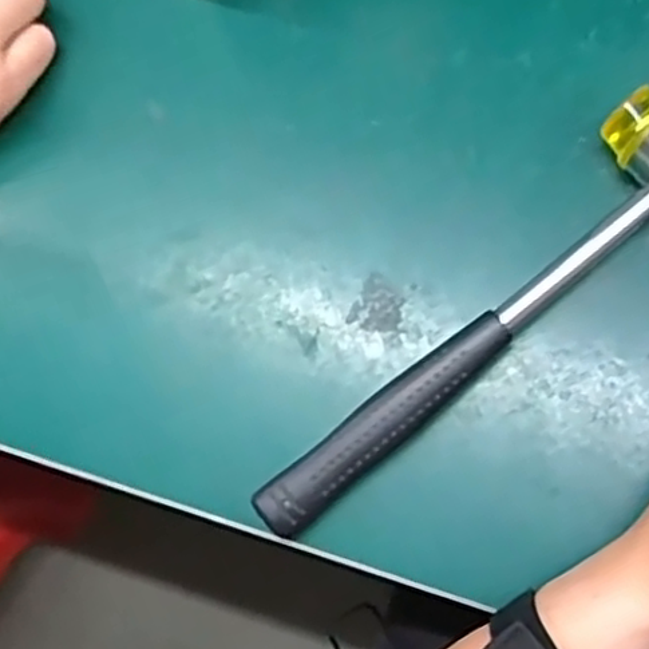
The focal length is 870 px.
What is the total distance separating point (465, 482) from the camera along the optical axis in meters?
0.394

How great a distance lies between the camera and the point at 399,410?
377 millimetres

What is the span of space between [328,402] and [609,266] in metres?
0.146

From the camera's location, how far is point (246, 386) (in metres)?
0.416

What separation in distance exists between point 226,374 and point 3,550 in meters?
0.745

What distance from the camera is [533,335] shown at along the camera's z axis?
1.281 ft

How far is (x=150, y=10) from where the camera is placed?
0.457 metres

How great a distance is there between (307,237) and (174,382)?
0.304ft

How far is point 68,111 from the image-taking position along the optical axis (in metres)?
0.455

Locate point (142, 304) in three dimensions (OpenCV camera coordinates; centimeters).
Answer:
(-8.5, -0.9, 43.8)

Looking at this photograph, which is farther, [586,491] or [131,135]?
[131,135]

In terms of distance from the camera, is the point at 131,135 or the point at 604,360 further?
the point at 131,135

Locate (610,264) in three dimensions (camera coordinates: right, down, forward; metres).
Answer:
(0.136, -0.029, 0.396)

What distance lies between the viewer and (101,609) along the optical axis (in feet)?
3.713

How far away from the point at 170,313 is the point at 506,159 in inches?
6.96

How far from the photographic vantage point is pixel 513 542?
0.387m

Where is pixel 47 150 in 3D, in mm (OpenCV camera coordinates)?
(-132, -84, 455)

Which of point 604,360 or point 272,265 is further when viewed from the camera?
point 272,265

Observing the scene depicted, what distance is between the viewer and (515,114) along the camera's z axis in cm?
41.3

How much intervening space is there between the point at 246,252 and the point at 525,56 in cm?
16.5

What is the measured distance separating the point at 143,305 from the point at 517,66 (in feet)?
0.705
